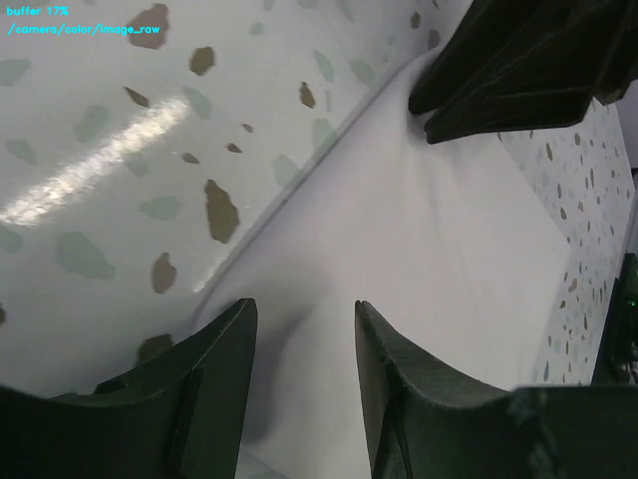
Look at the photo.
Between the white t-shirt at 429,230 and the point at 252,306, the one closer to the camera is the point at 252,306.
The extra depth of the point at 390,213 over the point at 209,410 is 13.9 centimetres.
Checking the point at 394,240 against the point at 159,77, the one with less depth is the point at 159,77.
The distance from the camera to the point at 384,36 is 22.5 centimetres.
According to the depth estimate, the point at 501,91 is 19.1 centimetres from the camera.
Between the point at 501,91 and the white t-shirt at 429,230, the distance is 9.0 centimetres.
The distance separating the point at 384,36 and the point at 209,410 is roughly 21.9 centimetres.
